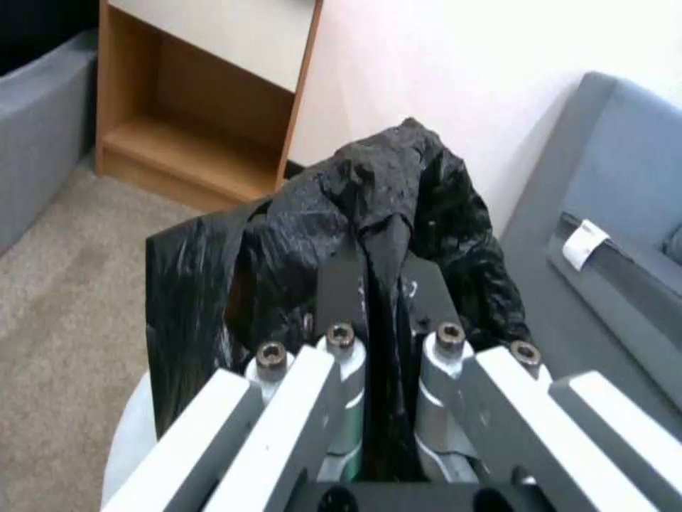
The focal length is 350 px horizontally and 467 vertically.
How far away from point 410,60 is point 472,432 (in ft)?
3.646

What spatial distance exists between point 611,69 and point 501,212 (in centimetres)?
46.8

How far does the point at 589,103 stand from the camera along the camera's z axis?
106.0 centimetres

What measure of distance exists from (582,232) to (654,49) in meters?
0.599

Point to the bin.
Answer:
(132, 434)

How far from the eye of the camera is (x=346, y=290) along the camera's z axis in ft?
0.342

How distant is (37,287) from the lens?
0.537 metres

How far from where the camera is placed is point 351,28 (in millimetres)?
1021

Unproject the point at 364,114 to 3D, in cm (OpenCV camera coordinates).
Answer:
(7.7, -33.5, 110.7)

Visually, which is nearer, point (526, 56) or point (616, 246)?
point (616, 246)

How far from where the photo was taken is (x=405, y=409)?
9.8 centimetres

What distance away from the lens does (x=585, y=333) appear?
2.857ft

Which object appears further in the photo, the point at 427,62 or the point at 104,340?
the point at 427,62

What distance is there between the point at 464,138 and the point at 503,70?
189mm

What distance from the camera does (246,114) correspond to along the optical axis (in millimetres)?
1051

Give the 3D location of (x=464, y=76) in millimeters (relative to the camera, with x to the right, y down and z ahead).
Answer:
(392, -421, 1095)

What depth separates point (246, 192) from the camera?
83.7 centimetres

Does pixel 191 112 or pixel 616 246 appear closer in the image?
pixel 616 246
